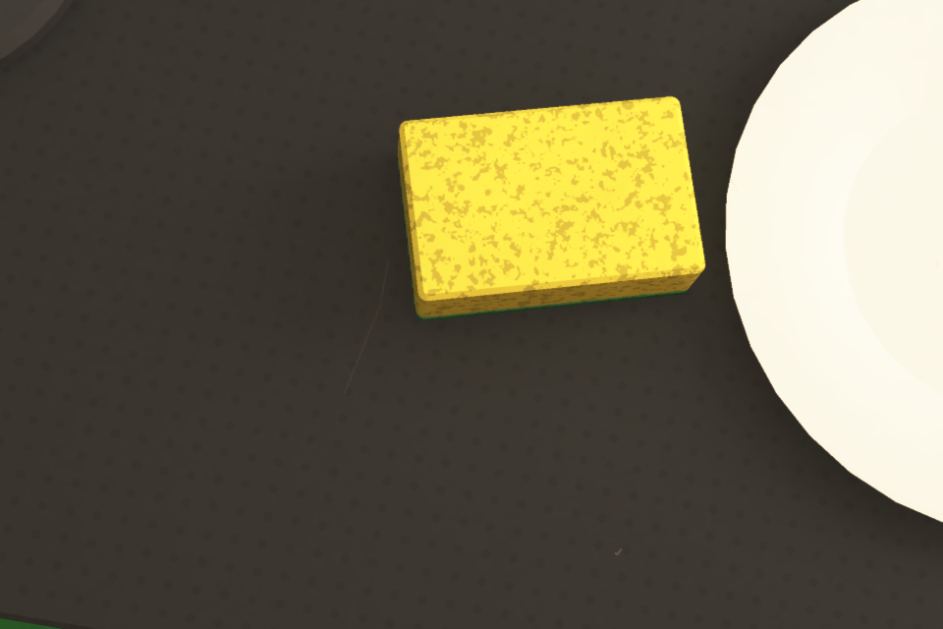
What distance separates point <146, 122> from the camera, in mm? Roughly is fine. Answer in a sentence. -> The depth is 653 millimetres.
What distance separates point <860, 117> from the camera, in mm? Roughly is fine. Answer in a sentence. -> The depth is 666 millimetres.
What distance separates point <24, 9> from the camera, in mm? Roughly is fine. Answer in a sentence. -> The depth is 642 millimetres.
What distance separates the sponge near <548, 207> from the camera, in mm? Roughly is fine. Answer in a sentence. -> The depth is 617 millimetres.
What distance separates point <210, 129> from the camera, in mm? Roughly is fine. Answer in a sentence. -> The depth is 654 millimetres.
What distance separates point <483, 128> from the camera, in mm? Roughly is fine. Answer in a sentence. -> The depth is 623 millimetres.
